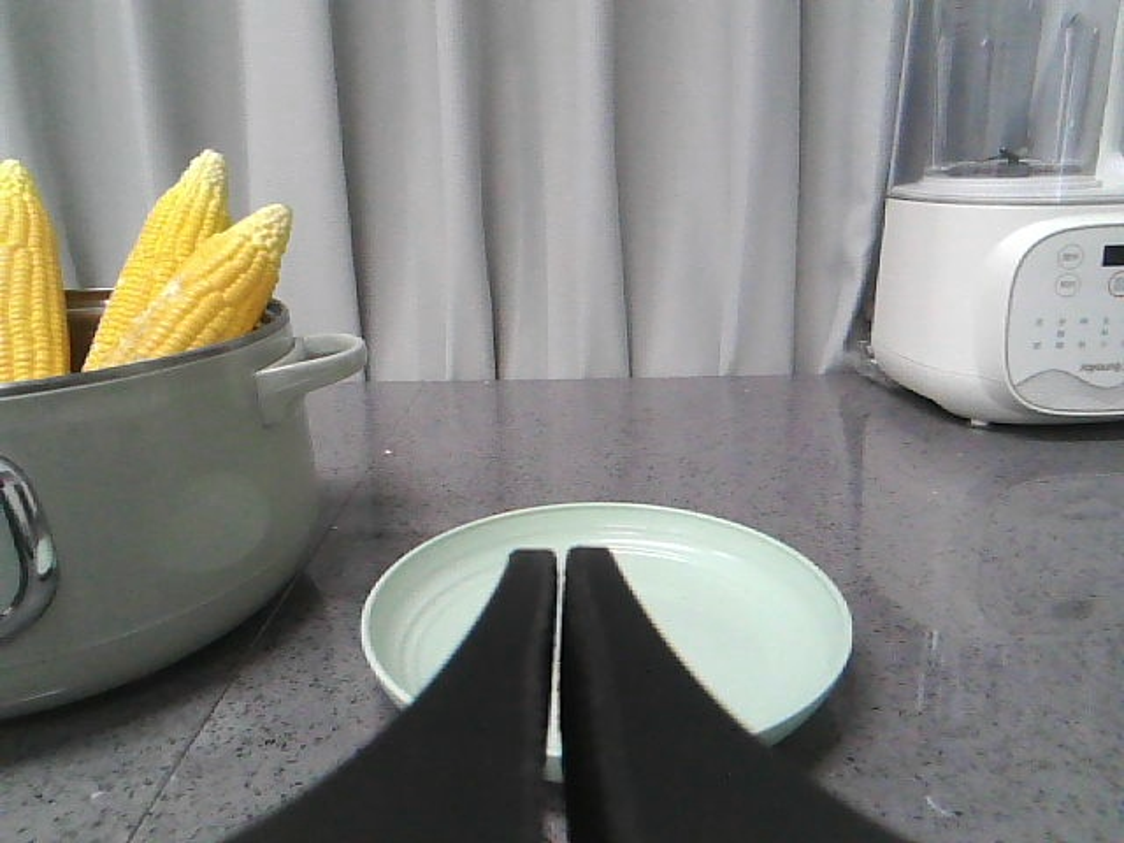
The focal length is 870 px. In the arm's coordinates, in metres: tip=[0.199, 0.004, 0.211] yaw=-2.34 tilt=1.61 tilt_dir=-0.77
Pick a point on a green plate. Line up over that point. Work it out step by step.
Green plate: pixel (738, 615)
Spot straight below the gripper: below the image
Error right in the image ≈ 0.084 m
Error up in the image ≈ 0.228 m
Image right, in the arm's axes = (cos(yaw), sin(yaw)) = (cos(-2.34), sin(-2.34)) = (-0.696, -0.718)
Image up, in the arm's axes = (-sin(yaw), cos(yaw)) = (0.718, -0.696)
Move = error right × image right + error up × image up = 0.084 × (-0.696, -0.718) + 0.228 × (0.718, -0.696) = (0.105, -0.219) m
Target = tip + move = (0.199, 0.004) + (0.105, -0.219) = (0.304, -0.215) m
Distance to move = √(0.105² + (-0.219)²) = 0.243 m
Lined up before moving (within 0.02 m)? 0.243 ≥ 0.02, so no
